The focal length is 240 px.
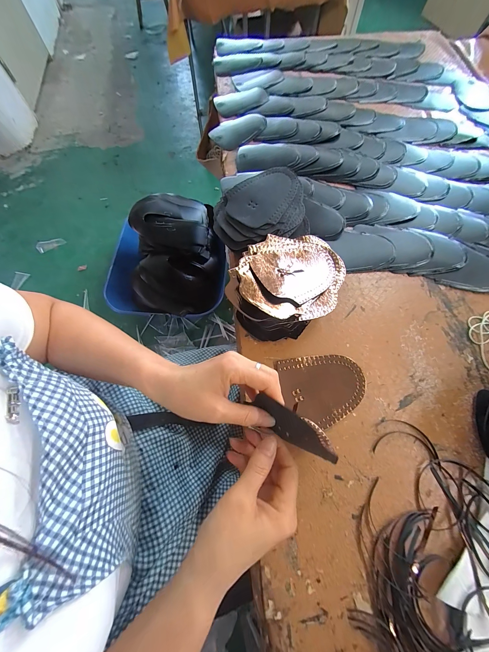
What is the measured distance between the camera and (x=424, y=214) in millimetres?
437

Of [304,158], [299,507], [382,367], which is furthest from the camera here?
[304,158]

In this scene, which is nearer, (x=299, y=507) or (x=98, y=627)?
(x=98, y=627)

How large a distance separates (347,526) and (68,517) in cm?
28.6

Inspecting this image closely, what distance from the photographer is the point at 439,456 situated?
30.5 centimetres

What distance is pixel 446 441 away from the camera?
31.4 centimetres

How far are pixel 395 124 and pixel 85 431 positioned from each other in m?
0.81

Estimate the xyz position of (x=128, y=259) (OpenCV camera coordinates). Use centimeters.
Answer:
(-50.9, -29.3, 106.5)

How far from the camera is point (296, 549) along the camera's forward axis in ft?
0.90

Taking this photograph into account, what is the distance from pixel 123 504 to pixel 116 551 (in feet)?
0.12

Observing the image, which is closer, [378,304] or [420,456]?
[420,456]

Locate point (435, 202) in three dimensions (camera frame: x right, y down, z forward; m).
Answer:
(0.365, -0.237, 0.463)

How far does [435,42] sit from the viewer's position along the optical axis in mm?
703

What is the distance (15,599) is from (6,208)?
1919 millimetres

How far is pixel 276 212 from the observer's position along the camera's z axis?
389 mm

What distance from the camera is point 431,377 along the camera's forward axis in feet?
1.13

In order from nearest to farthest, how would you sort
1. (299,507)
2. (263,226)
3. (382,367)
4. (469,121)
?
(299,507) < (382,367) < (263,226) < (469,121)

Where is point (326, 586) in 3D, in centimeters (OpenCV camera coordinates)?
(8.9, 28.2, 26.2)

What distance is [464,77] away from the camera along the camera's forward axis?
0.63 m

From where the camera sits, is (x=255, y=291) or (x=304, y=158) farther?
(x=304, y=158)

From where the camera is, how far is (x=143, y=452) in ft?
1.11

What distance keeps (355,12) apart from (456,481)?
215.0cm

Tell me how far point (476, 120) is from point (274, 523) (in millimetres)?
911
